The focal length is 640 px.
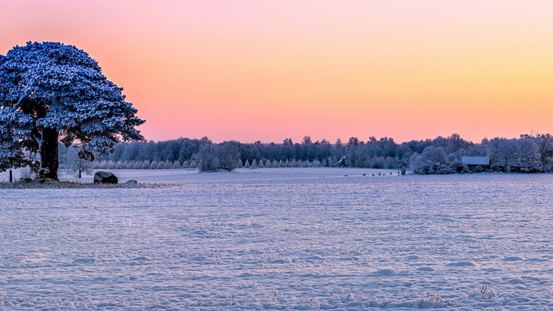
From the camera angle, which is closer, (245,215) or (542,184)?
(245,215)

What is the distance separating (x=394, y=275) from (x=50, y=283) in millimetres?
6368

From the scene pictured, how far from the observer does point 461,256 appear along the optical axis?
571 inches

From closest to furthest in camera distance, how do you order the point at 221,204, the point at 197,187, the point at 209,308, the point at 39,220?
the point at 209,308 < the point at 39,220 < the point at 221,204 < the point at 197,187

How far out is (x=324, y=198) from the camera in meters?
33.6

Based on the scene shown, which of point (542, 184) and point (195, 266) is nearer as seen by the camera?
point (195, 266)

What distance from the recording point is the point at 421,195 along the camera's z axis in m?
37.0

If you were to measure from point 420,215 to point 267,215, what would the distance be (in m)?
5.77

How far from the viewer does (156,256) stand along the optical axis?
1482 cm

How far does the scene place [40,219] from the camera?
75.4 ft

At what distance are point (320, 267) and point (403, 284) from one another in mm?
2274

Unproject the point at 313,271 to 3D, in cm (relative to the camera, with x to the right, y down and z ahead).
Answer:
(73, 231, 1280)

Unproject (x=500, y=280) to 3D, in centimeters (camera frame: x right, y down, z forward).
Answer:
(413, 230, 1173)

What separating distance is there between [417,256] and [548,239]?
4.93 meters

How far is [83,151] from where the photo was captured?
44.8 metres

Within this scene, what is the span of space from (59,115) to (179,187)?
9.70 m

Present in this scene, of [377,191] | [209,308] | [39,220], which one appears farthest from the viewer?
[377,191]

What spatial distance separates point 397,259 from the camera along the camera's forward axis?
14.1 metres

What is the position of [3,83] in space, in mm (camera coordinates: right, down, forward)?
(-18516, -4857, 44288)

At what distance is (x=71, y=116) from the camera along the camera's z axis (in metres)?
42.5

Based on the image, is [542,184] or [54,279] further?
[542,184]

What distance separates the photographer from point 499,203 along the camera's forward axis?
30.6 meters

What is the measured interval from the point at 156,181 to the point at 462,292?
49.6 metres
